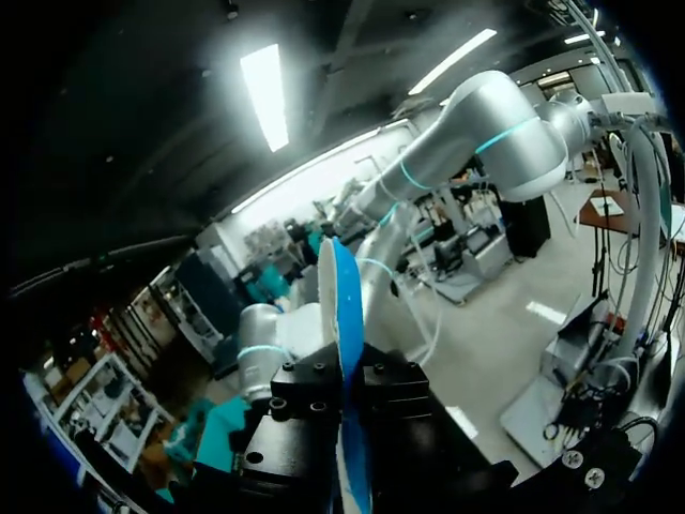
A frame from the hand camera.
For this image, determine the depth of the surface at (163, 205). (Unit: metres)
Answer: 2.928 metres
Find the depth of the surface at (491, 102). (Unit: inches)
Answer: 7.0 inches
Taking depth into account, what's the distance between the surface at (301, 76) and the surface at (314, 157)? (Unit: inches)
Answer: 103.0 inches
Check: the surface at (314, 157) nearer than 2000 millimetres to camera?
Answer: no
